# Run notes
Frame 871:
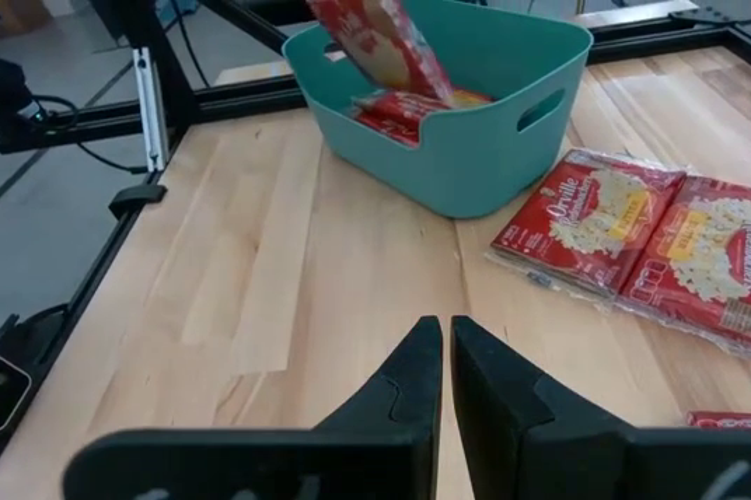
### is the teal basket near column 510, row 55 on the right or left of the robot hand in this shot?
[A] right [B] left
A

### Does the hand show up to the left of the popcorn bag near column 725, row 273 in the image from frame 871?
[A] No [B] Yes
B

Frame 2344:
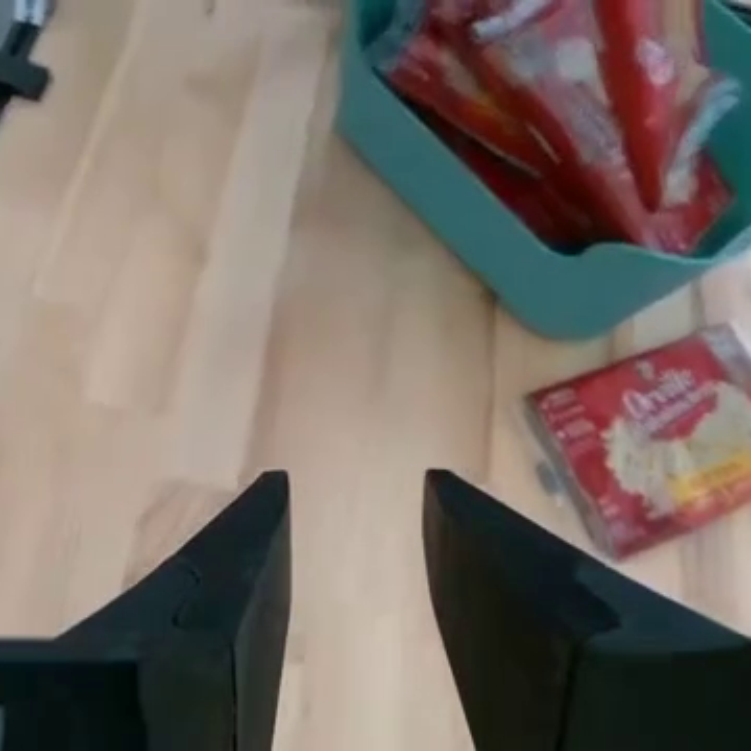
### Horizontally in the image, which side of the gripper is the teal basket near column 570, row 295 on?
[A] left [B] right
B

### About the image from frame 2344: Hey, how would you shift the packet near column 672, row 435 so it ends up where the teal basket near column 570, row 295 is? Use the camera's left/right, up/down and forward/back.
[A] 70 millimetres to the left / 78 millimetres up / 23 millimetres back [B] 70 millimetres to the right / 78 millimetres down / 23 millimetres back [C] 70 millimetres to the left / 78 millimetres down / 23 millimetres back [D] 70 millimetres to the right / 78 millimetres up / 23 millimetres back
A

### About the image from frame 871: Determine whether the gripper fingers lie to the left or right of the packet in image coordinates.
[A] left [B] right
B

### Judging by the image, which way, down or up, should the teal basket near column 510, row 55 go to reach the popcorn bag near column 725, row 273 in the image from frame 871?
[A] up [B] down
B

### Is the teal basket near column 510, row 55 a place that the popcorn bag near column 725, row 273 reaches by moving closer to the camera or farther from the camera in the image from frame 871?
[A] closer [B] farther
B

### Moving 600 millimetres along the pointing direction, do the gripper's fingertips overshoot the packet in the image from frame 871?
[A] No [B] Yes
B

